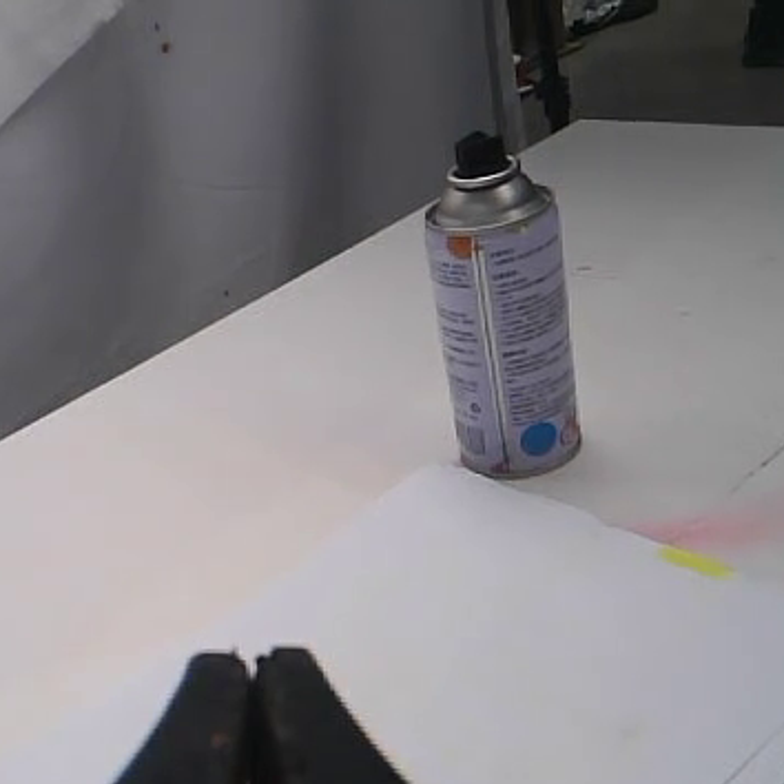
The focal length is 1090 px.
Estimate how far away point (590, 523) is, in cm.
48.4
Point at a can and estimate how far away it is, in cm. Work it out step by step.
Location: (501, 333)
Edges: (483, 133), (517, 477)
Apparent size = √((517 − 483)² + (477 − 133)²) = 346 px
True size ≈ 16.3 cm
Distance from the camera = focal length × true size / apparent size = 1090 × 16.3 / 346 = 51.3 cm
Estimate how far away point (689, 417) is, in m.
0.546
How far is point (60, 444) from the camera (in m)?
0.690
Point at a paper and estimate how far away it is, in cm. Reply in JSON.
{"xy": [534, 689], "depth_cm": 40.9}
